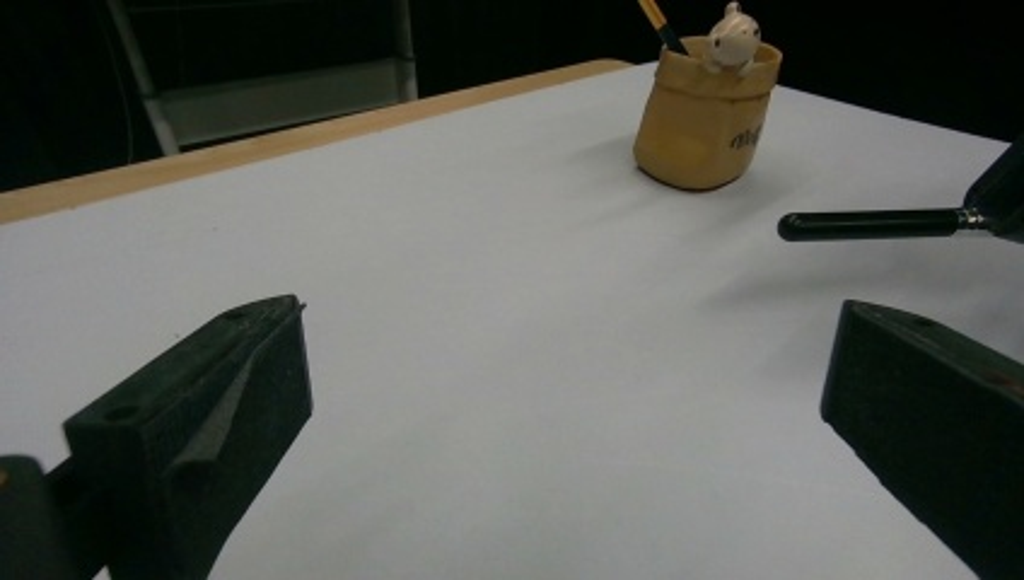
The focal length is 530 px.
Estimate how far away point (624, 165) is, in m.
0.373
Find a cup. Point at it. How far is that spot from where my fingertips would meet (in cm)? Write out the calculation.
Where the fingertips would meet: at (557, 325), depth ≈ 11.4 cm
Cup: at (701, 124), depth ≈ 31.5 cm
Ahead = object depth - fingertip depth = 31.5 - 11.4 = 20.1 cm
Right of the fingertips ≈ 10.4 cm
Down from the fingertips ≈ -10.8 cm
Distance = √(ahead² + right² + down²) = √(20.1² + 10.4² + (-10.8)²) = 25.1 cm
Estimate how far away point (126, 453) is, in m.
0.053
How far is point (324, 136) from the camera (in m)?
0.443
